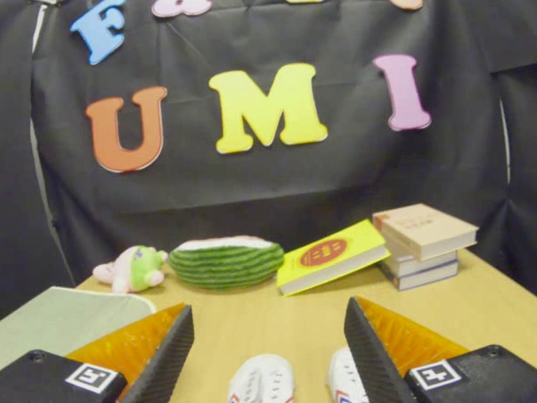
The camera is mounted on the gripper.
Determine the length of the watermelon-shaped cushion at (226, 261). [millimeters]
289mm
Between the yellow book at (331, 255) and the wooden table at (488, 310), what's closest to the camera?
The wooden table
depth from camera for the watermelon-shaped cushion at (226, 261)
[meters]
0.656m
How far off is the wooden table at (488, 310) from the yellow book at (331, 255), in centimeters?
40.5cm
